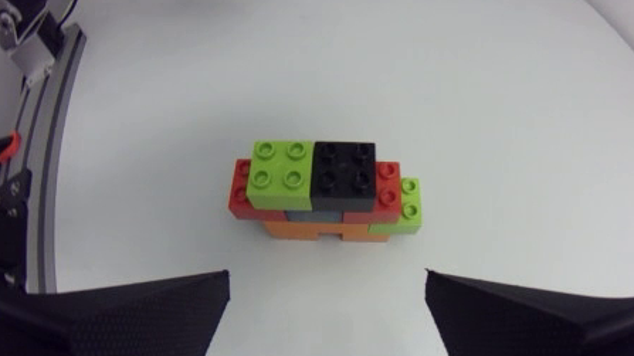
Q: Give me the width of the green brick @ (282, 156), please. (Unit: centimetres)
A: The real width of the green brick @ (282, 156) is roughly 3 cm.
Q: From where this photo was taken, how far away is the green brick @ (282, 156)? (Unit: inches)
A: The depth of the green brick @ (282, 156) is 6 in.
